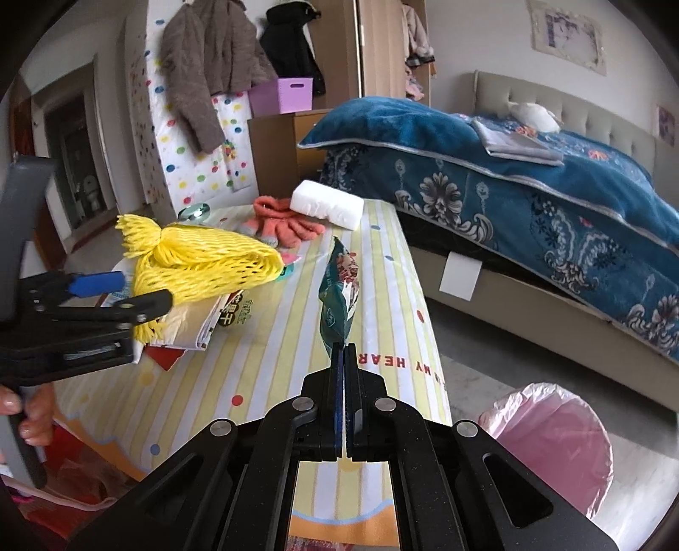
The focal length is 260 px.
Question: Between the spot at pixel (226, 301) and the spot at pixel (243, 135), what's closest to the camera? Tell me briefly.
Answer: The spot at pixel (226, 301) is nearer.

Question: How far away does the spot at pixel (275, 205) sit from the point where this was shot, in cm? Tell me briefly.
Answer: 36.9 centimetres.

Question: The spot at pixel (191, 142) is less than 300 centimetres from camera, true? (yes/no)
Answer: Yes.

Question: what depth is the spot at pixel (416, 246) at
Answer in cm. Tell me briefly.
Answer: The camera is 59.7 centimetres from the spot at pixel (416, 246).

